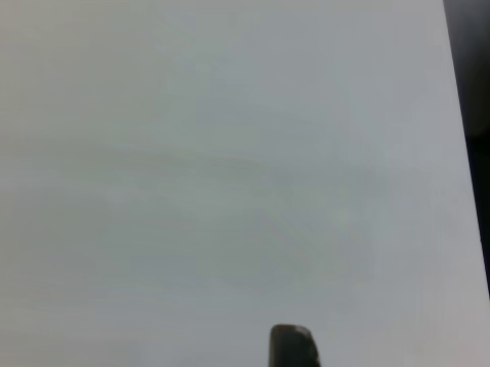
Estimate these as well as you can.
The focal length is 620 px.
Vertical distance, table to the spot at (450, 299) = 0 mm
